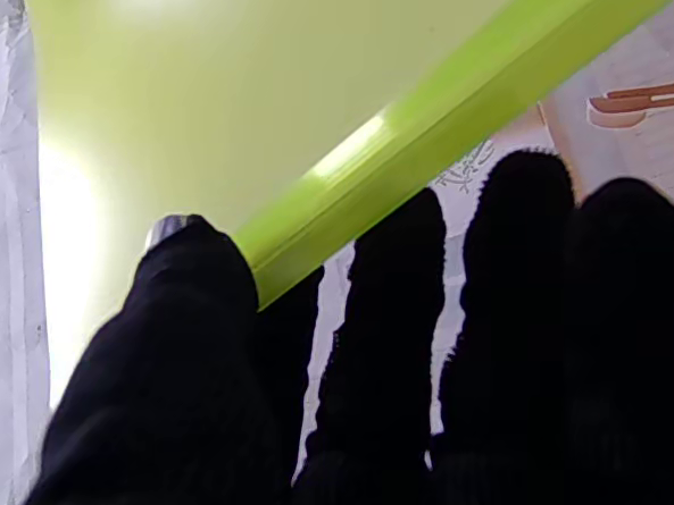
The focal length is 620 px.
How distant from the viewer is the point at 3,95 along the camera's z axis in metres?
0.744

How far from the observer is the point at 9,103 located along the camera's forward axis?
2.420 feet

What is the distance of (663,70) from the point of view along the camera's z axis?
544mm

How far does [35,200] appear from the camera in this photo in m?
0.690

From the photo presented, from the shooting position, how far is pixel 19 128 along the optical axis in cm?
72.3

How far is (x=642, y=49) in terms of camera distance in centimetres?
55.3

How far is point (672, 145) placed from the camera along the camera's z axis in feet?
1.746

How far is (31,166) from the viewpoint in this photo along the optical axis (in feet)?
2.308
